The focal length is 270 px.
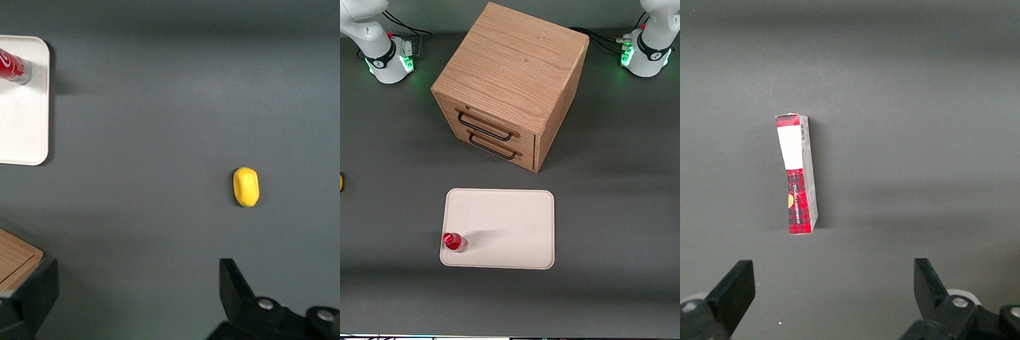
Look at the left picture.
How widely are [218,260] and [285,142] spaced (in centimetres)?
29.4

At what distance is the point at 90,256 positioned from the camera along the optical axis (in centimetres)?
60.8

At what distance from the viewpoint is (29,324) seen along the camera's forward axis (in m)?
0.106

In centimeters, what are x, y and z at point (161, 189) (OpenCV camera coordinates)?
(-2.0, 4.2, 59.0)

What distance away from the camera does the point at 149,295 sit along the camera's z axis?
624 millimetres

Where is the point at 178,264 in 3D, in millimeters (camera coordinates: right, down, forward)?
(19, 211, 614)

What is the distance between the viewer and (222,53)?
0.556 meters

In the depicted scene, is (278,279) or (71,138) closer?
(71,138)

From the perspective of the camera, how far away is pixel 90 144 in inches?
22.61

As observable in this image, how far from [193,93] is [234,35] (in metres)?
0.140

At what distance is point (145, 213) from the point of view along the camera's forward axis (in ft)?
1.958

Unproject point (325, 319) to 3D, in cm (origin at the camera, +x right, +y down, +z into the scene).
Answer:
(4.9, 4.7, 8.9)

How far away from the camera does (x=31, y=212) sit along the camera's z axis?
1.942 ft

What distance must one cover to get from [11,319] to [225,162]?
53.2 cm

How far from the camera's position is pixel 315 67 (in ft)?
1.849

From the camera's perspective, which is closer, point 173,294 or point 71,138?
point 71,138

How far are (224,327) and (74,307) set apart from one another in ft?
2.164

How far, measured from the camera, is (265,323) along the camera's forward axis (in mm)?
86

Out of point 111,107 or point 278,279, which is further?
point 278,279

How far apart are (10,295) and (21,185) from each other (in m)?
0.551

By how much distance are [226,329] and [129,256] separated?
564mm
